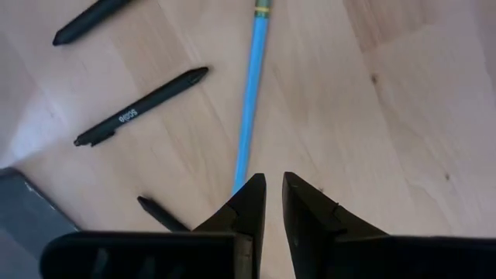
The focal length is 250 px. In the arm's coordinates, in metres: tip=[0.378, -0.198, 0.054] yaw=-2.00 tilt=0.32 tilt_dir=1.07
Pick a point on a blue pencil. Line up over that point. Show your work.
Blue pencil: pixel (256, 67)
Spot straight below the gripper: (294, 144)
Error right in the image ≈ -0.023 m
Error up in the image ≈ 0.048 m
Image right, in the arm's axes = (cos(yaw), sin(yaw)) = (cos(-2.00), sin(-2.00)) = (-0.416, -0.909)
Image up, in the arm's axes = (-sin(yaw), cos(yaw)) = (0.909, -0.416)
Move = error right × image right + error up × image up = -0.023 × (-0.416, -0.909) + 0.048 × (0.909, -0.416) = (0.053, 0.001) m
Goal = tip + move = (0.378, -0.198) + (0.053, 0.001) = (0.431, -0.197) m
Length of the move = √(0.053² + 0.001²) = 0.053 m
Lined up before the move (within 0.02 m)? 0.053 ≥ 0.02, so no
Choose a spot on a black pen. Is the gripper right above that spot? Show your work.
Black pen: pixel (102, 131)
Spot straight below the gripper: (294, 144)
Error right in the image ≈ -0.153 m
Error up in the image ≈ -0.002 m
Image right, in the arm's axes = (cos(yaw), sin(yaw)) = (cos(-2.00), sin(-2.00)) = (-0.416, -0.909)
Image up, in the arm's axes = (-sin(yaw), cos(yaw)) = (0.909, -0.416)
Move = error right × image right + error up × image up = -0.153 × (-0.416, -0.909) + (-0.002) × (0.909, -0.416) = (0.062, 0.140) m
Goal = tip + move = (0.378, -0.198) + (0.062, 0.140) = (0.440, -0.058) m
Length of the move = √(0.062² + 0.140²) = 0.153 m
Lined up (within 0.02 m)? 0.153 ≥ 0.02, so no
